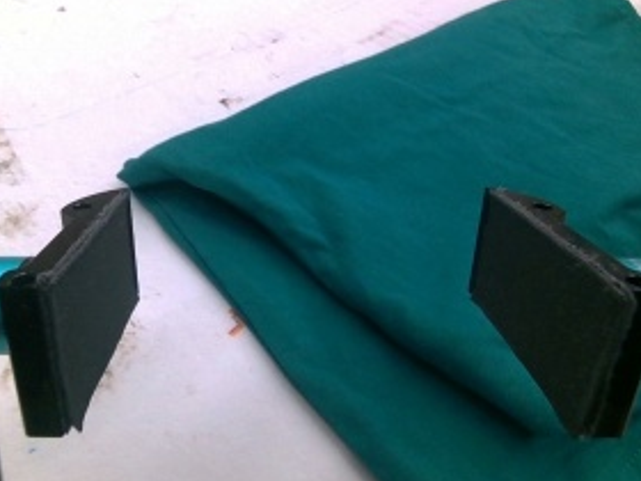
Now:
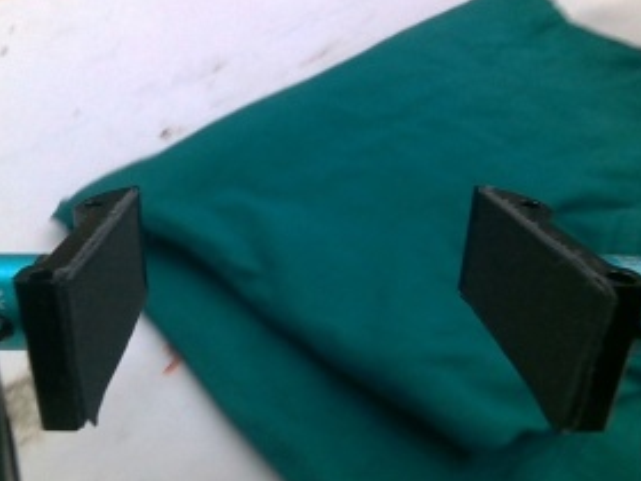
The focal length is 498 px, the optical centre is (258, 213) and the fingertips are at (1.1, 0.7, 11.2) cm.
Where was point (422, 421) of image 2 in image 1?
[486, 399]
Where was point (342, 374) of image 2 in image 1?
[406, 350]
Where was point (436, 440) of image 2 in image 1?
[498, 419]
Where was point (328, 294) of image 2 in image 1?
[393, 270]
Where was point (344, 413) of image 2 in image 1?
[407, 386]
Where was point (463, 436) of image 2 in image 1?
[529, 416]
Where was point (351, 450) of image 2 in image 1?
[413, 422]
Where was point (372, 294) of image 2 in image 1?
[436, 273]
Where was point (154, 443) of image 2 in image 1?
[220, 400]
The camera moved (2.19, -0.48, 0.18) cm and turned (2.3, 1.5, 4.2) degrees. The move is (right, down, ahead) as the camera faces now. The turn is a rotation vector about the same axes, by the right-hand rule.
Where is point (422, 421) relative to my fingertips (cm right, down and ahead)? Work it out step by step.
In image 1: (486, 399)
Lens distortion: small
Without the rotation = (486, 399) rotated by (-2.3, -1.5, -4.2) degrees = (487, 403)
Shift in x = 487 - 422 = 65 px
Pixels from centre = 487 - 258 = 229 px
Depth = (focal length · move right - pixels from centre · move ahead) / shift = (498 · 2.19 - 229 · 0.18) / 65 = (1090.62 - 41.22) / 65 = 1049.4 / 65 = 16.1 cm
Right of the camera = (x - centre x) · depth / focal length = (422 - 258) · 16.1 / 498 = 5.3 cm
Down from the camera = (y - centre y) · depth / focal length = (421 - 213) · 16.1 / 498 = 6.7 cm
From the fingertips = (right, down, depth) - fingertips = (5.3, 6.7, 16.1) - (1.1, 0.7, 11.2) = (4.2, 6.0, 4.9) cm
Is that point where the fingertips would close? no
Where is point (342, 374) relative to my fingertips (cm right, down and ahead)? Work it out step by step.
In image 1: (406, 350)
Lens distortion: small
Without the rotation = (406, 350) rotated by (-2.3, -1.5, -4.2) degrees = (404, 360)
Shift in x = 404 - 342 = 62 px
Pixels from centre = 404 - 258 = 146 px
Depth = (focal length · move right - pixels from centre · move ahead) / shift = (498 · 2.19 - 146 · 0.18) / 62 = (1090.62 - 26.28) / 62 = 1064.34 / 62 = 17.2 cm
Right of the camera = (x - centre x) · depth / focal length = (342 - 258) · 17.2 / 498 = 2.9 cm
Down from the camera = (y - centre y) · depth / focal length = (374 - 213) · 17.2 / 498 = 5.6 cm
From the fingertips = (right, down, depth) - fingertips = (2.9, 5.6, 17.2) - (1.1, 0.7, 11.2) = (1.8, 4.9, 6.0) cm
Is that point where the fingertips would close? no
